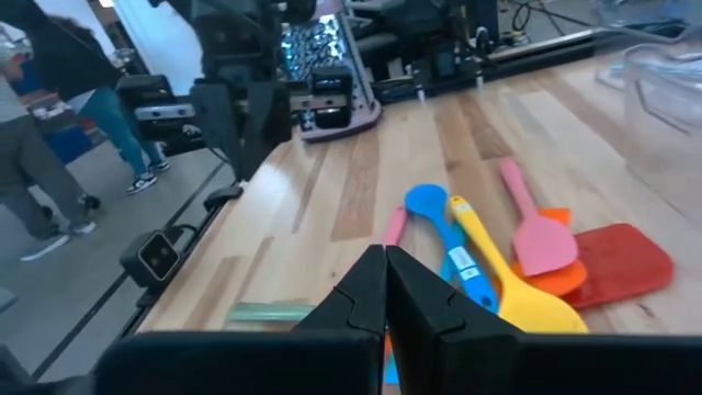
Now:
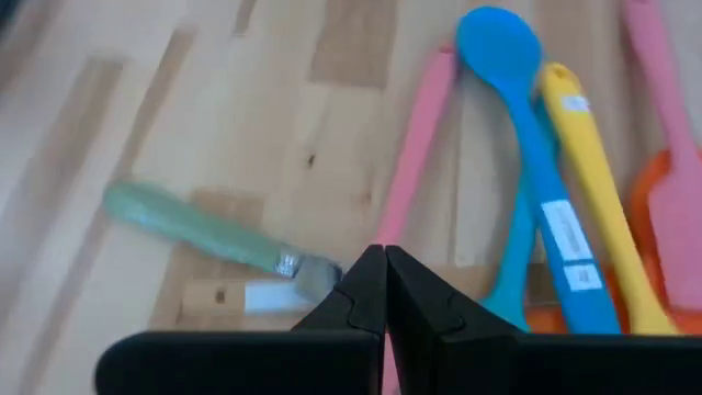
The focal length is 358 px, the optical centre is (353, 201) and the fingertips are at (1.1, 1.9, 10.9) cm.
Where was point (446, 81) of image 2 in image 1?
[401, 221]
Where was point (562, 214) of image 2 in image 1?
[458, 252]
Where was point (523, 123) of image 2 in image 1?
[441, 227]
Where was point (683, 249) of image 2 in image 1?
[529, 251]
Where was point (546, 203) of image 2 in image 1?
[450, 251]
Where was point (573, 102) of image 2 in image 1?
[462, 207]
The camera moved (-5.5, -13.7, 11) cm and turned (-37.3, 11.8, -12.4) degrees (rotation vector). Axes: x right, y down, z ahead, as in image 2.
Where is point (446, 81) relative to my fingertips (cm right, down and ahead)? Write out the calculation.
In image 1: (401, 221)
Lens distortion: small
Corrected for the turn = (401, 221) rotated by (37.3, -11.8, 12.4) degrees = (350, -35)
Parallax in y = -35 - 81 = -116 px
Pixels from centre = -35 - 201 = -236 px
Depth = (focal length * move down - pixels from centre * move ahead) / parallax = (358 * (-13.7) - (-236) * 11) / (-116) = (-4904.6 - (-2596)) / (-116) = -2308.6 / (-116) = 19.9 cm
Right of the camera = (x - centre x) * depth / focal length = (446 - 353) * 19.9 / 358 = 5.2 cm
Down from the camera = (y - centre y) * depth / focal length = (81 - 201) * 19.9 / 358 = -6.7 cm
Offset = (right, down, depth) - fingertips = (5.2, -6.7, 19.9) - (1.1, 1.9, 10.9) = (4.1, -8.6, 9.0) cm
Would the fingertips close on that exact spot? no
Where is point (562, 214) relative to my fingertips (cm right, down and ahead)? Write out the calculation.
In image 1: (458, 252)
Lens distortion: small
Corrected for the turn = (458, 252) rotated by (37.3, -11.8, 12.4) degrees = (400, 21)
Parallax in y = 21 - 214 = -193 px
Pixels from centre = 21 - 201 = -180 px
Depth = (focal length * move down - pixels from centre * move ahead) / parallax = (358 * (-13.7) - (-180) * 11) / (-193) = (-4904.6 - (-1980)) / (-193) = -2924.6 / (-193) = 15.2 cm
Right of the camera = (x - centre x) * depth / focal length = (562 - 353) * 15.2 / 358 = 8.9 cm
Down from the camera = (y - centre y) * depth / focal length = (214 - 201) * 15.2 / 358 = 0.6 cm
Offset = (right, down, depth) - fingertips = (8.9, 0.6, 15.2) - (1.1, 1.9, 10.9) = (7.8, -1.3, 4.3) cm
Would the fingertips close on that exact spot? no
